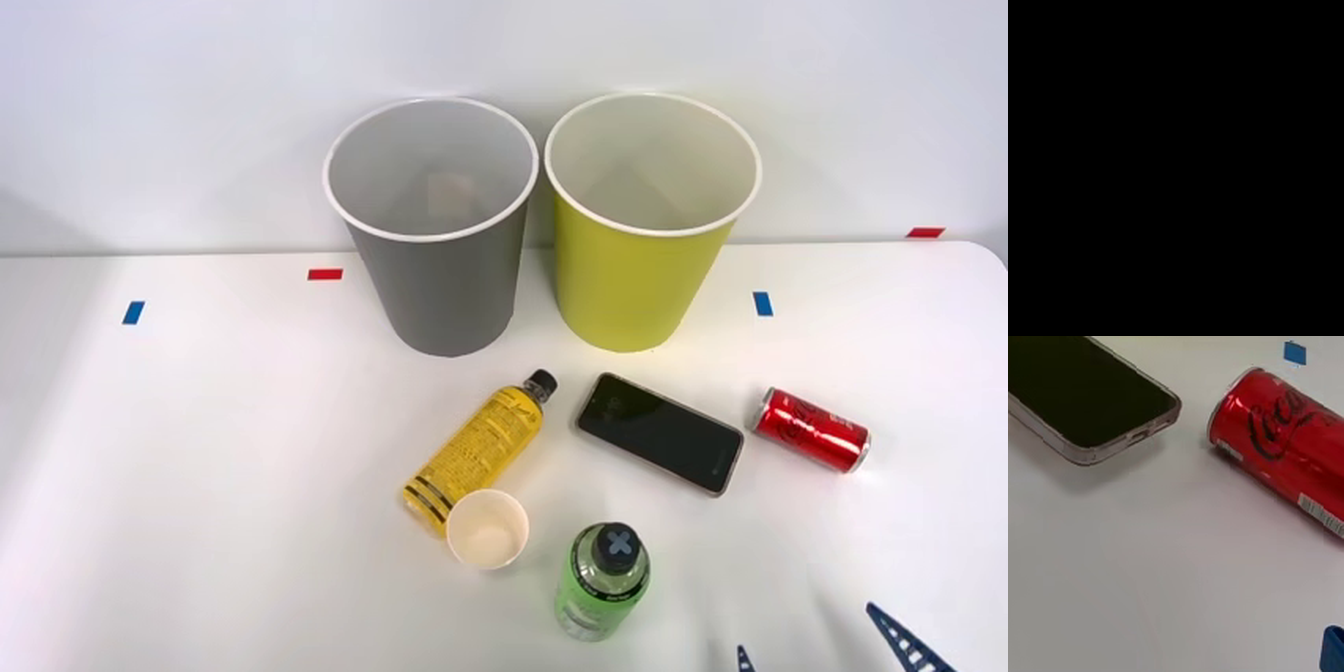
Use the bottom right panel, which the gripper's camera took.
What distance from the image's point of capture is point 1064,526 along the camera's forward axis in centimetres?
27.1

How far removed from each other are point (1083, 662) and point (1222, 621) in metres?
0.07

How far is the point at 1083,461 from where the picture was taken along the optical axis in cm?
26.1

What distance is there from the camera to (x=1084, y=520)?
0.28 m

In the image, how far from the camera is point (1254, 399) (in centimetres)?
31.6

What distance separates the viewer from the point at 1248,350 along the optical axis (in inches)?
18.53

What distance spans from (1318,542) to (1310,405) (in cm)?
7.4

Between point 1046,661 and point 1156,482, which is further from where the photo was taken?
point 1156,482

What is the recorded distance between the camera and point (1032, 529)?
263 millimetres

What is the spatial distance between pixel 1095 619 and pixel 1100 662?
2.0 centimetres

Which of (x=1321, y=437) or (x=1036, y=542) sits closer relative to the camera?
(x=1036, y=542)

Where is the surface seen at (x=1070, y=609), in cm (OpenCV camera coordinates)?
(-4.4, 4.4, 23.8)

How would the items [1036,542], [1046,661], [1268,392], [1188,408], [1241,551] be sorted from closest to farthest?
1. [1046,661]
2. [1036,542]
3. [1241,551]
4. [1268,392]
5. [1188,408]

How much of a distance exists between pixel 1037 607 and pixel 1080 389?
0.384ft

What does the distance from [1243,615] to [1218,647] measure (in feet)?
0.08

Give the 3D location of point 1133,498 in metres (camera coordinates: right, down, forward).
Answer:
(-0.023, -0.003, 0.299)

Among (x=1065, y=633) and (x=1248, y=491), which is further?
(x=1248, y=491)

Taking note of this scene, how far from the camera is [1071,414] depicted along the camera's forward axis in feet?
0.90

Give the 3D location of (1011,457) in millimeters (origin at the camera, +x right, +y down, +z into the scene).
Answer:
(-87, -24, 295)

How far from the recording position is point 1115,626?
0.785 feet

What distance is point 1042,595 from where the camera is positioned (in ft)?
0.78

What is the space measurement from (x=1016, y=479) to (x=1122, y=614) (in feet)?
0.30

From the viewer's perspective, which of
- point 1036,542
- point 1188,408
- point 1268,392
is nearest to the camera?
point 1036,542
